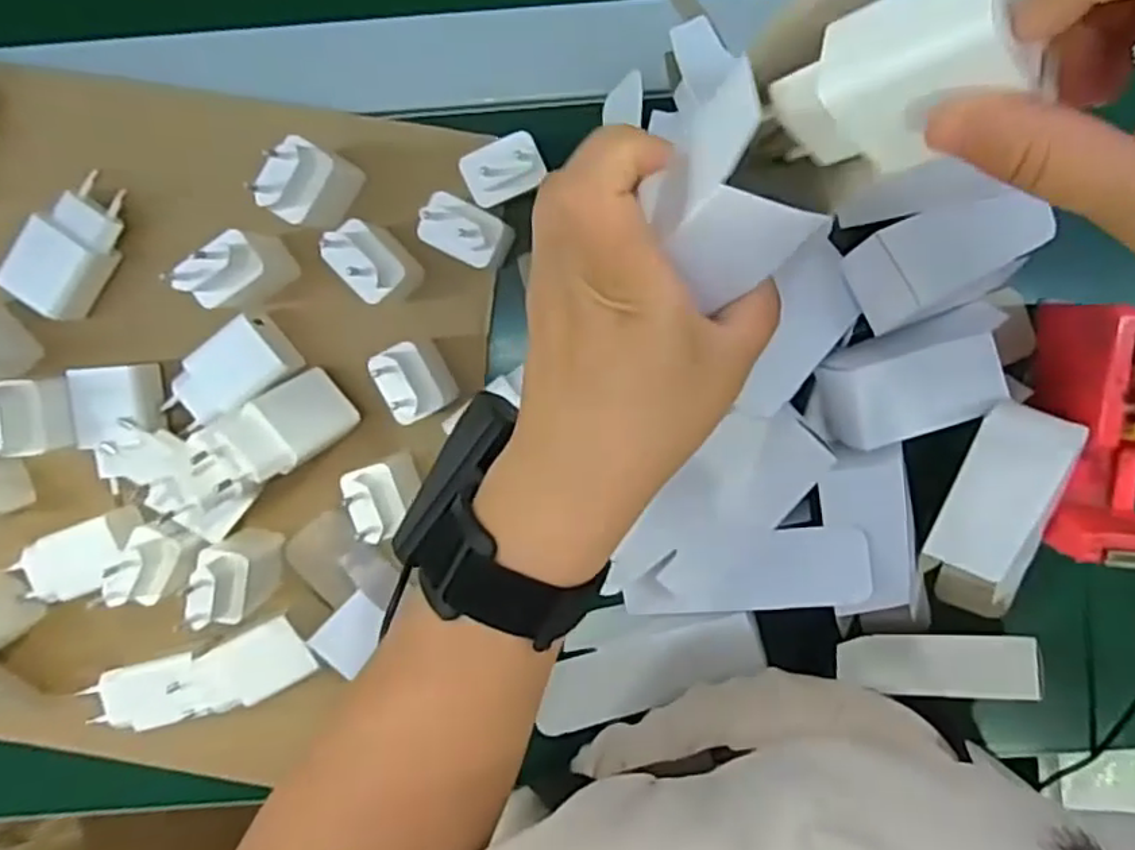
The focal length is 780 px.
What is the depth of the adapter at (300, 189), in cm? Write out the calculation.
Opposite edges: (263, 161), (350, 210)
True size: about 5.2 cm
Apparent size = sqrt((350 - 263)^2 + (210 - 161)^2) = 100 px
Distance from the camera = focal length * true size / apparent size = 780 * 5.2 / 100 = 40.6 cm
